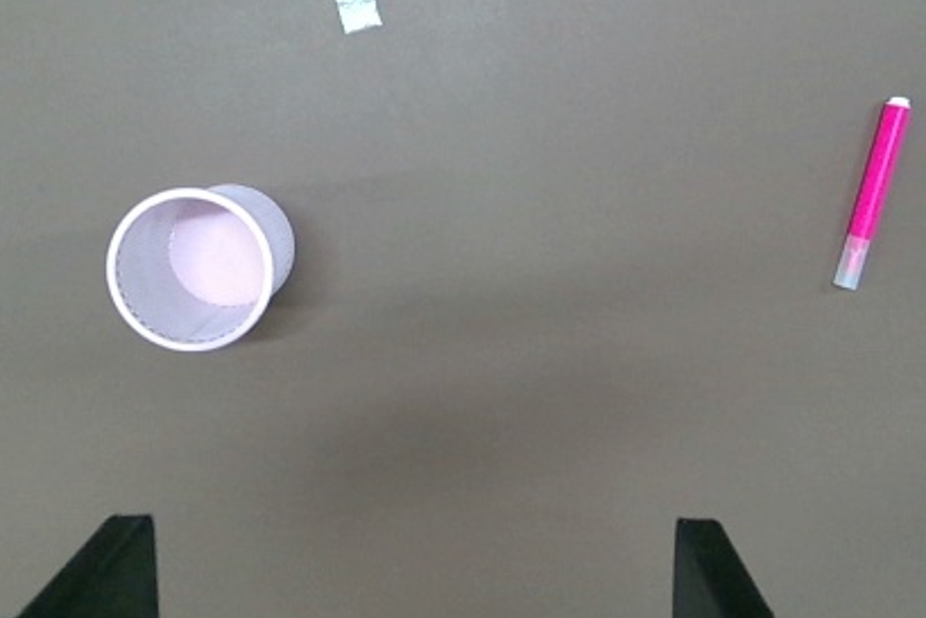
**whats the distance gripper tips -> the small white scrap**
43.9 centimeters

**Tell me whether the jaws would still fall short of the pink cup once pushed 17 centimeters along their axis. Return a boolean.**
True

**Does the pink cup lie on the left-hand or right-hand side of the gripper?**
Left

